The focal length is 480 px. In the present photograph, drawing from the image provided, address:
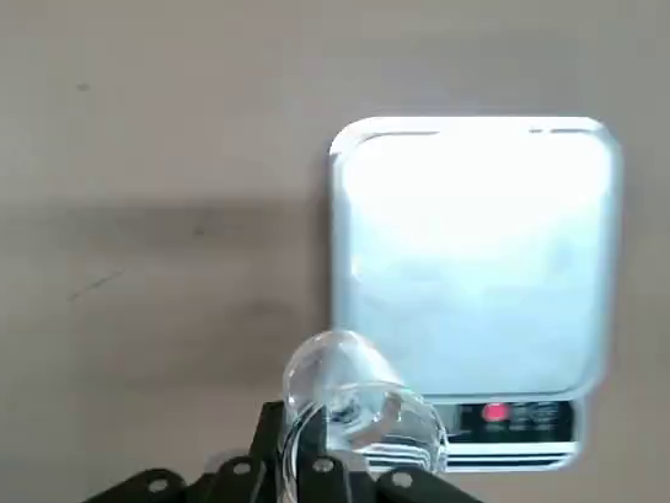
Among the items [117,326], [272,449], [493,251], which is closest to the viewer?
[272,449]

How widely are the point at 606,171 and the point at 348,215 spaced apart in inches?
5.24

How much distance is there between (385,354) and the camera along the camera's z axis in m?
0.259

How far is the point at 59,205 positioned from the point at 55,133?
0.133 ft

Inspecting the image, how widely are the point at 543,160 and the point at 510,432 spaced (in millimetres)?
157

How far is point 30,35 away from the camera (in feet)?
0.830

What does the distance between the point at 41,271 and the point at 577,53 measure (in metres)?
0.329

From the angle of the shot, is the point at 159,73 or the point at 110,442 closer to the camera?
the point at 159,73

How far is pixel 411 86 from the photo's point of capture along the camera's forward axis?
26.3 centimetres

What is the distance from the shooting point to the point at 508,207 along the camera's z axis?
244 millimetres

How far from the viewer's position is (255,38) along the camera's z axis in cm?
25.7

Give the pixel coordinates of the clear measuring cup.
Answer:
[353, 421]

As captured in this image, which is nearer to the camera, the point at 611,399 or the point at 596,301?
the point at 596,301

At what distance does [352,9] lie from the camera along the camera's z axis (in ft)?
0.840

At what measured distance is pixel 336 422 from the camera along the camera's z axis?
209mm

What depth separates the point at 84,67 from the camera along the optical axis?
0.256m

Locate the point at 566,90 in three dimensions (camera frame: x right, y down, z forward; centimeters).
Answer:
(12.8, -8.9, 26.6)

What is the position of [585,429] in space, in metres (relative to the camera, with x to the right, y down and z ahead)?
(0.158, 0.112, 0.300)
